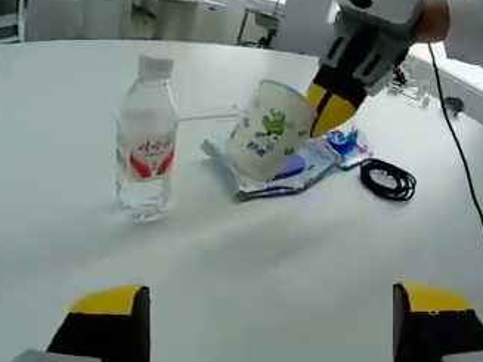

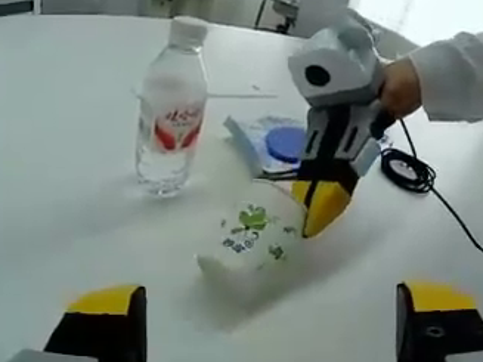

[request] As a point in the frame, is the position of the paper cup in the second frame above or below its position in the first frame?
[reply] below
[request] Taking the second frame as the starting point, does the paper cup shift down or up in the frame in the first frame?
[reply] up
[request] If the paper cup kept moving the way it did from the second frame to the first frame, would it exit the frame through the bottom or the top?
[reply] the top
